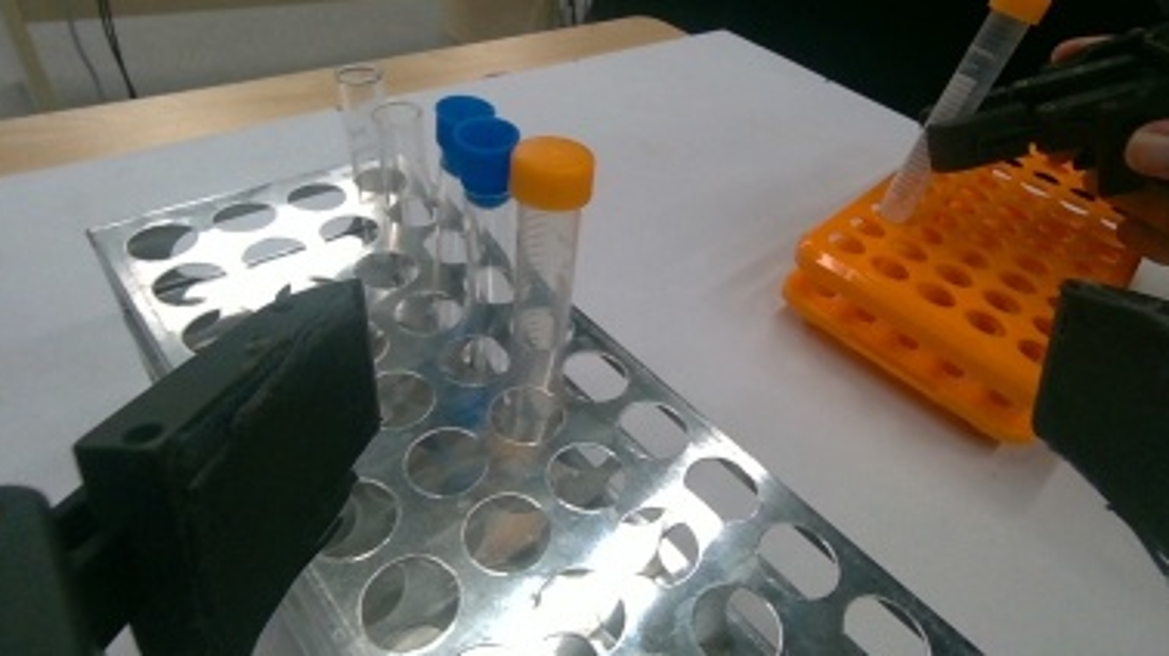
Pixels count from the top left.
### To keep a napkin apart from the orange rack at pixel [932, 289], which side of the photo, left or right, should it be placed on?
Left

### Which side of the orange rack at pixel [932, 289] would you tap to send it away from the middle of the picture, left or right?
Left

